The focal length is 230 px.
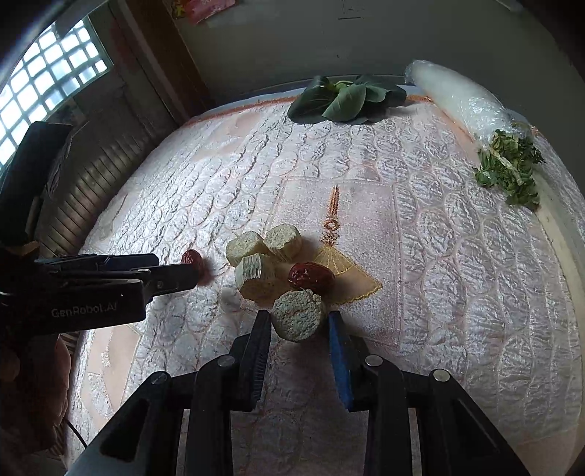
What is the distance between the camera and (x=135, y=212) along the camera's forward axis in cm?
29.1

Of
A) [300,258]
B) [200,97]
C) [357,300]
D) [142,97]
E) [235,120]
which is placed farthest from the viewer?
[200,97]

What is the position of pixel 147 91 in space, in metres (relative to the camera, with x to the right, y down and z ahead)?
(-0.399, -0.422, 0.436)

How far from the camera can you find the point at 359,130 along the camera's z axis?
0.795 feet

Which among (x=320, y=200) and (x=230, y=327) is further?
(x=320, y=200)

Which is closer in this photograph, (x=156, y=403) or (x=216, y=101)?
(x=156, y=403)

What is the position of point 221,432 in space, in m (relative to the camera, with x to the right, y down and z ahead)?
(-0.019, 0.049, 0.040)

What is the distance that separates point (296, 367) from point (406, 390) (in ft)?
0.236

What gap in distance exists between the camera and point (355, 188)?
18.7 centimetres

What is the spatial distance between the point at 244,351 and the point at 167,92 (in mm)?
718

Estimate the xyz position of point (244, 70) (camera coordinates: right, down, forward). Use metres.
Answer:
(-0.136, -0.483, 0.506)

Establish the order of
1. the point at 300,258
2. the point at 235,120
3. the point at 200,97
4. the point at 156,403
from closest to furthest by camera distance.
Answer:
the point at 156,403
the point at 300,258
the point at 235,120
the point at 200,97

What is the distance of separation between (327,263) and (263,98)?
1.404ft

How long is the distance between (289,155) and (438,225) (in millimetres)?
170

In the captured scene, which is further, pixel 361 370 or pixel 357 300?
pixel 357 300

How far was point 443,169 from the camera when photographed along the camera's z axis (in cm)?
17.1

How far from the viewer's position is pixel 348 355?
0.249 ft

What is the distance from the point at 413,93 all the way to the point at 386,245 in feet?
1.050

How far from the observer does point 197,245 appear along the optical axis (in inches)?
7.82

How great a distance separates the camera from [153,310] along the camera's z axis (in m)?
0.168

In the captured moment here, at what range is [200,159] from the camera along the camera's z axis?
311mm

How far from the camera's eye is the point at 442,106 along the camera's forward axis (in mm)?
225

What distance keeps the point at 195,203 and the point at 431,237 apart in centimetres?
23.5
